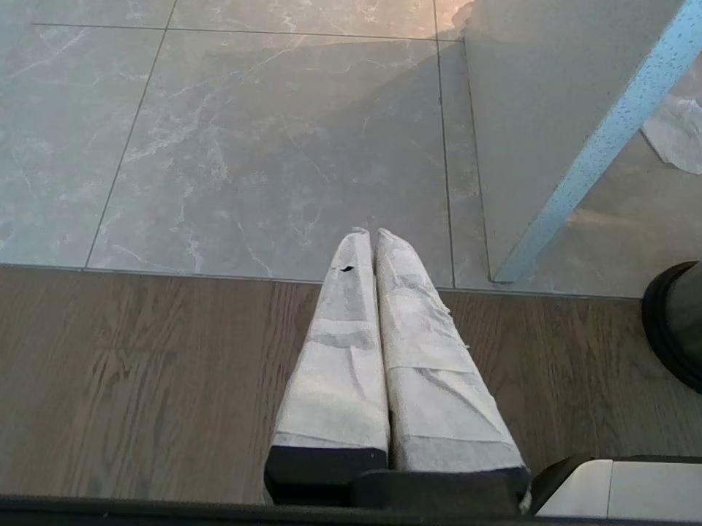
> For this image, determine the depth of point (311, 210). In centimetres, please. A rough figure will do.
The camera is separated from point (311, 210) by 86 cm.
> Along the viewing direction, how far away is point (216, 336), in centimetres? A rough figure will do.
The distance between the lens and point (216, 336) is 74 cm.
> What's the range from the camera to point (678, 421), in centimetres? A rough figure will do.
In this image, the depth of point (678, 421) is roughly 72 cm.
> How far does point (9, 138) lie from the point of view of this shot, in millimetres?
In camera coordinates, point (9, 138) has a depth of 905 mm.
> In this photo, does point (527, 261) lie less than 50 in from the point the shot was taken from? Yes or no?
yes
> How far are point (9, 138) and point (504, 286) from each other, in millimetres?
The distance of point (9, 138) from point (504, 286) is about 983 mm.
